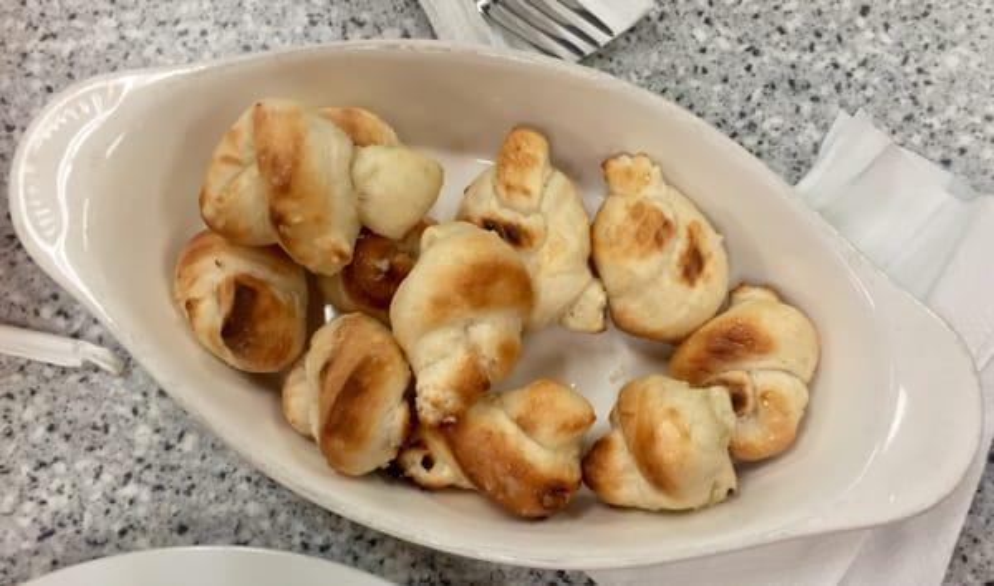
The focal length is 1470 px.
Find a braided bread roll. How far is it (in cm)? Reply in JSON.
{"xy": [461, 317], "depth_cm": 40.2}
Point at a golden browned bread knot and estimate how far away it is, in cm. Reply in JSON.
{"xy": [540, 230], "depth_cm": 42.2}
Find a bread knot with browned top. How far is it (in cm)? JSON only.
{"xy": [313, 181], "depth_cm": 39.8}
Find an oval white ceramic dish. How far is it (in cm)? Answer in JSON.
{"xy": [461, 115], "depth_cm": 44.2}
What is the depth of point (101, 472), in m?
0.460
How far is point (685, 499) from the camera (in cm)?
40.3
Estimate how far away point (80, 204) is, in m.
0.409
